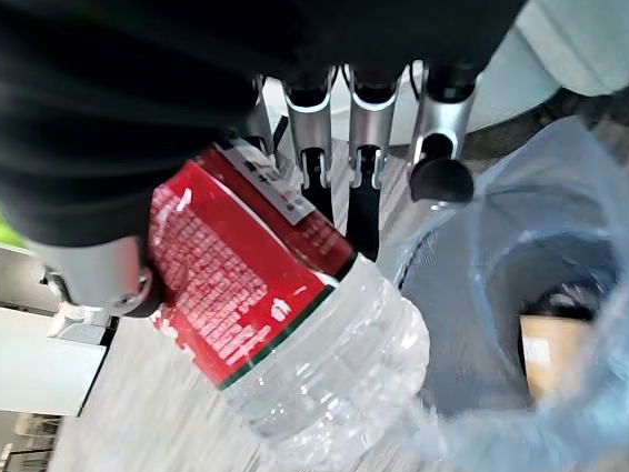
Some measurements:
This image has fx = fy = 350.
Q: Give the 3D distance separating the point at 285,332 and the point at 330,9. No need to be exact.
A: 9 cm
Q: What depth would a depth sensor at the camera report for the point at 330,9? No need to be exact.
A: 5 cm
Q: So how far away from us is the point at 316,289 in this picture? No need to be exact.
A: 10 cm
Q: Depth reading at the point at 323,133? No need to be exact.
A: 17 cm
